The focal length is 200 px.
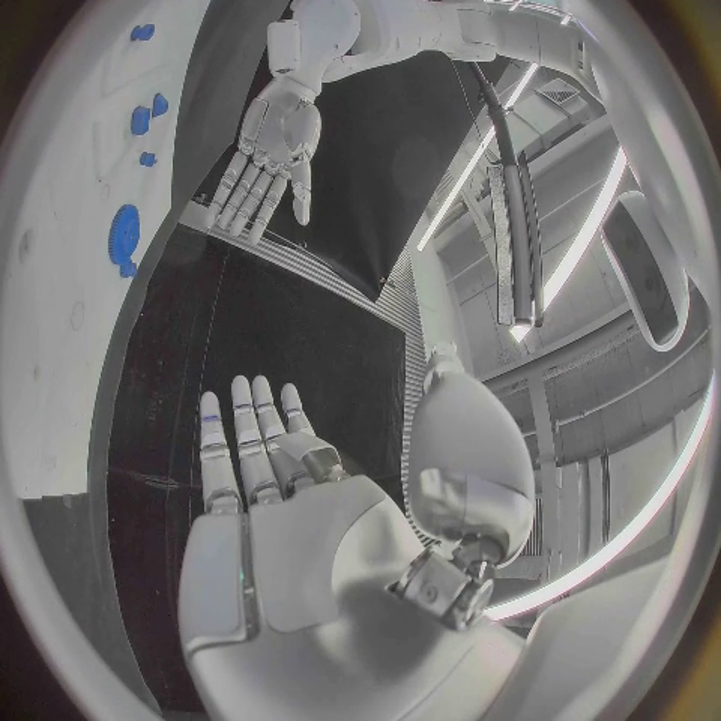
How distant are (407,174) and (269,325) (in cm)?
86.9

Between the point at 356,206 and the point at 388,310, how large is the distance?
2.216ft

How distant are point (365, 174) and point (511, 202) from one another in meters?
0.66

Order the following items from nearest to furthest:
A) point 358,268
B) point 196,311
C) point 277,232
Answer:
1. point 196,311
2. point 277,232
3. point 358,268

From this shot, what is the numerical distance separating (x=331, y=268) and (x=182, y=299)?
0.76m

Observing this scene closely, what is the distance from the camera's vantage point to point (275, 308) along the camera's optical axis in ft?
2.89

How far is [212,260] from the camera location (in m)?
0.74

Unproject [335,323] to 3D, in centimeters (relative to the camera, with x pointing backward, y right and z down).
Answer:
(-106.5, -9.7, -15.4)

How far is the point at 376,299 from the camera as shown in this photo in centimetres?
131.9

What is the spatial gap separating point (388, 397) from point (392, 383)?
0.276 ft

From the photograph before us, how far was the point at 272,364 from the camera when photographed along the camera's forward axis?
82.1 centimetres

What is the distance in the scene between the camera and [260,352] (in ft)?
2.62

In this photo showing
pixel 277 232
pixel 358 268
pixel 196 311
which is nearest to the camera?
pixel 196 311

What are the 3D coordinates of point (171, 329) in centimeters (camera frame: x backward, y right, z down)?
(-59.7, -70.8, -9.4)

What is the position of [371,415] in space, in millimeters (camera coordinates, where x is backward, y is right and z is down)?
(-1066, 94, 237)

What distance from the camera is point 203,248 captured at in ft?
2.36

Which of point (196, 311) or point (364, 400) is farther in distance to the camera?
point (364, 400)

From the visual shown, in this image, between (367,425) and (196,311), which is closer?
(196,311)

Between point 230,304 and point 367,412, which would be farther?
point 367,412

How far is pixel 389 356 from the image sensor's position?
4.123ft

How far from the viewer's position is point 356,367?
108.5cm

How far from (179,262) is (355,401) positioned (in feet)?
3.24

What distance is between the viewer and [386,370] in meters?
1.22
